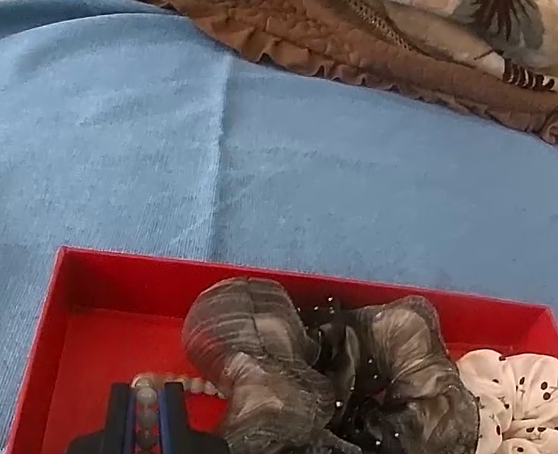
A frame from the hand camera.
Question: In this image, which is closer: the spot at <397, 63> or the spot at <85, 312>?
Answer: spot at <85, 312>

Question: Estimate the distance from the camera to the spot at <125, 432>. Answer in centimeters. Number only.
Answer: 8.9

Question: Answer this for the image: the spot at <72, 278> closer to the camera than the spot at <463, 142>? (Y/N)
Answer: Y

